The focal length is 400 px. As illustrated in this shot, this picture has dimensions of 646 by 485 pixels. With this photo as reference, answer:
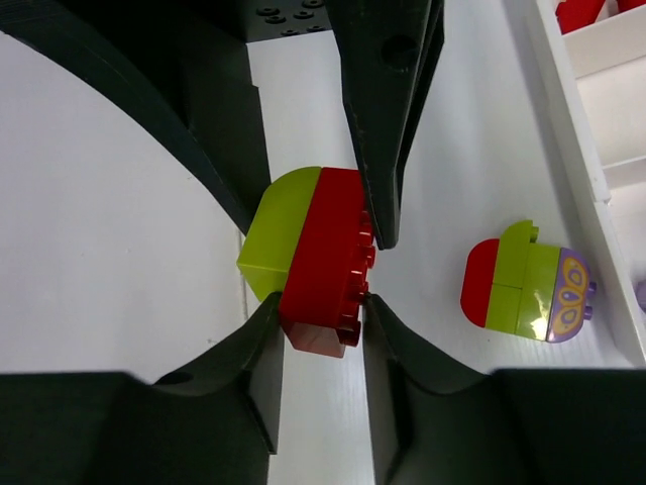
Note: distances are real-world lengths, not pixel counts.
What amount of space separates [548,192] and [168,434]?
0.32m

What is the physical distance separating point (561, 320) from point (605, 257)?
0.06 m

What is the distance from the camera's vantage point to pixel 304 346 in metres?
0.14

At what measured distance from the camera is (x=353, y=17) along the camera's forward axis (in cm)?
7.8

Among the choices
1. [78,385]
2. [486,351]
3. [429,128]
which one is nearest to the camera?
[78,385]

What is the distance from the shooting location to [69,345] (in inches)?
19.03

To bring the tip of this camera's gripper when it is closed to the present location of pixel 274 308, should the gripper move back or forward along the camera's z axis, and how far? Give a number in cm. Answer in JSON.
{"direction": "back", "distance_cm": 2.2}

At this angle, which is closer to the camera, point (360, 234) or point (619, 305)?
point (360, 234)

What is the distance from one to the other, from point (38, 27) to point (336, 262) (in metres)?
0.10

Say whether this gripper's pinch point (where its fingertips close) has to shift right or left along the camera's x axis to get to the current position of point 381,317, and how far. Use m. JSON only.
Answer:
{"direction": "right", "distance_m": 0.018}

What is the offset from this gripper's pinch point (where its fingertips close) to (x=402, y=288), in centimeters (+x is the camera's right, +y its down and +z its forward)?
(6.2, 1.2, 18.1)

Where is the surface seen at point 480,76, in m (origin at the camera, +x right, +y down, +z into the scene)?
(0.124, -0.141, 0.325)

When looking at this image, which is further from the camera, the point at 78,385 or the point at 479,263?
the point at 479,263

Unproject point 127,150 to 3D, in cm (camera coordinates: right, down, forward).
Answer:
(-24.8, -11.9, 48.4)

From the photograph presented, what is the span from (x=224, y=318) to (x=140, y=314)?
115 mm

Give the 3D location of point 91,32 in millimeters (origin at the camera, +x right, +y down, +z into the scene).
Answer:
(-51, -46, 84)

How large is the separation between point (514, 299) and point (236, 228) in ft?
0.86

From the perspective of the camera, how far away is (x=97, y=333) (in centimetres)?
46.5

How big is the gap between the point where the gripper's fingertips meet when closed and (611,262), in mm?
157

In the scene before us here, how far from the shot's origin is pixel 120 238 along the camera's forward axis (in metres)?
0.47

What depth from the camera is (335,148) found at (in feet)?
1.22

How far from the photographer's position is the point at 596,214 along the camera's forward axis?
0.676ft

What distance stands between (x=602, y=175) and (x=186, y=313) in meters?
0.38

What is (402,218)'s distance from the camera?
0.34 metres

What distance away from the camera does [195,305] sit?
0.41m

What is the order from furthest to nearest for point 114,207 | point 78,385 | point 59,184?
point 59,184
point 114,207
point 78,385

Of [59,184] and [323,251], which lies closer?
[323,251]
